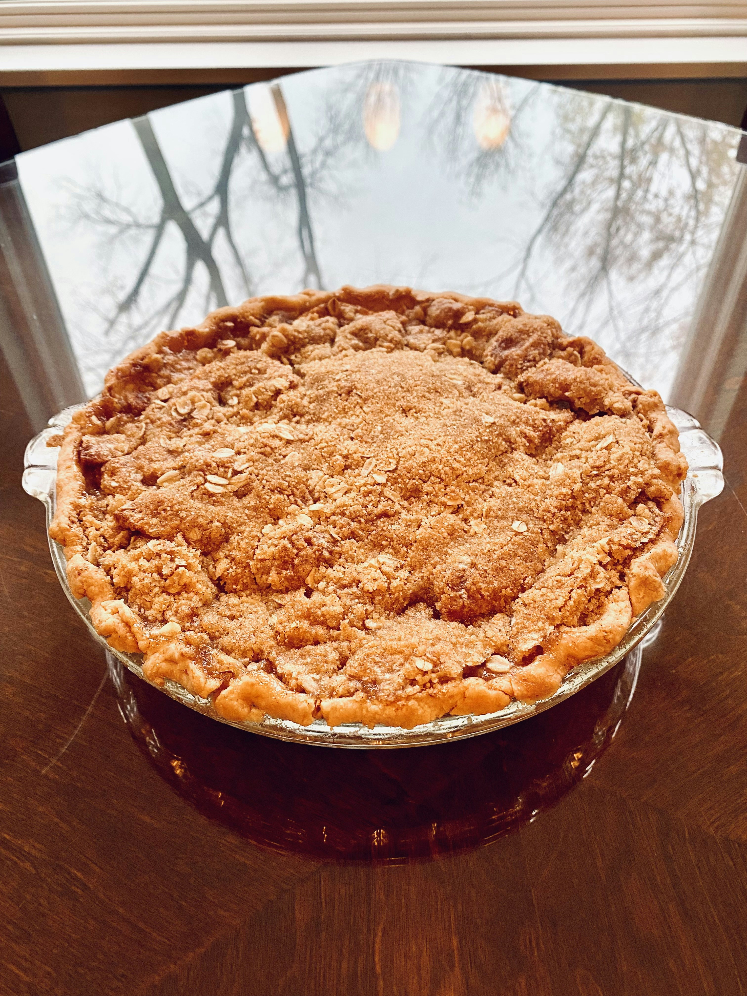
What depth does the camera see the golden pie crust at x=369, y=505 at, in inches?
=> 17.2 inches
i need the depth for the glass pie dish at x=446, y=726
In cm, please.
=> 37.7 centimetres
